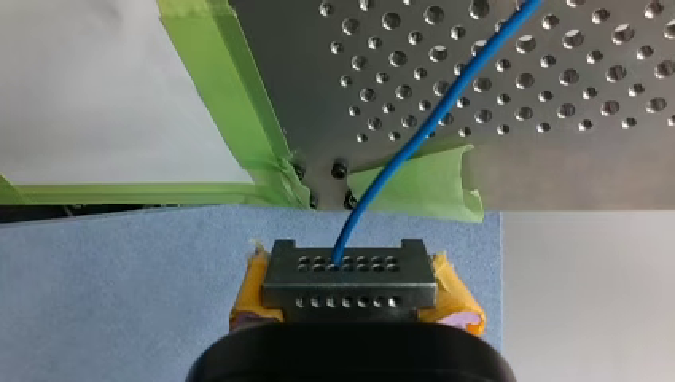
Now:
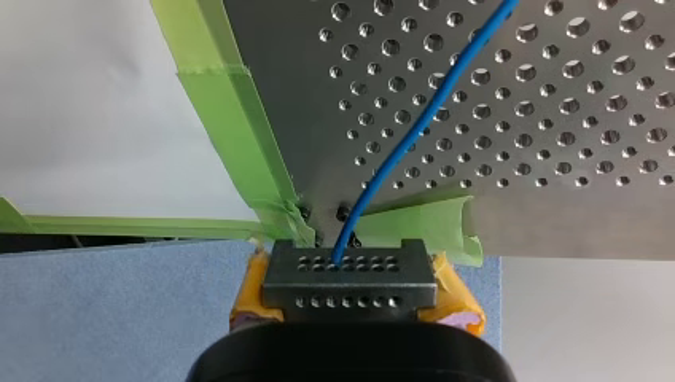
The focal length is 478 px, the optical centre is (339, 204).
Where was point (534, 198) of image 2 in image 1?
[536, 145]
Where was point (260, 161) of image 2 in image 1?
[251, 115]
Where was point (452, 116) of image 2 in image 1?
[451, 57]
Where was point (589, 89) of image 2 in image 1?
[594, 20]
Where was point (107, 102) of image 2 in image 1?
[90, 55]
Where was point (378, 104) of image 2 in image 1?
[372, 44]
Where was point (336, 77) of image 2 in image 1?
[327, 15]
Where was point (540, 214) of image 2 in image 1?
[542, 163]
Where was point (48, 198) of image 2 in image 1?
[37, 164]
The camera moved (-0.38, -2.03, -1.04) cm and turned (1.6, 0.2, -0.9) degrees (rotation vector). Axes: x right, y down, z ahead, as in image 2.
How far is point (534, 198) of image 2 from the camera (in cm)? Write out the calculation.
Same point in image 1: (536, 145)
Lens distortion: small
With the camera's turn undone = (536, 145) rotated by (-1.6, -0.2, 0.9) degrees = (534, 162)
Parallax in y = 162 - 198 = -36 px
Pixels from centre = 162 - 204 = -42 px
Depth = (focal length · move down - pixels from centre · move ahead) / parallax = (478 · (-2.03) - (-42) · (-1.04)) / (-36) = (-970.34 - 43.68) / (-36) = -1014.02 / (-36) = 28.2 cm
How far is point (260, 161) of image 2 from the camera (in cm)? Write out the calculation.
Same point in image 1: (251, 115)
Lens distortion: small
With the camera's turn undone = (251, 115) rotated by (-1.6, -0.2, 0.9) degrees = (251, 127)
Parallax in y = 127 - 161 = -34 px
Pixels from centre = 127 - 204 = -77 px
Depth = (focal length · move down - pixels from centre · move ahead) / parallax = (478 · (-2.03) - (-77) · (-1.04)) / (-34) = (-970.34 - 80.08) / (-34) = -1050.42 / (-34) = 30.9 cm
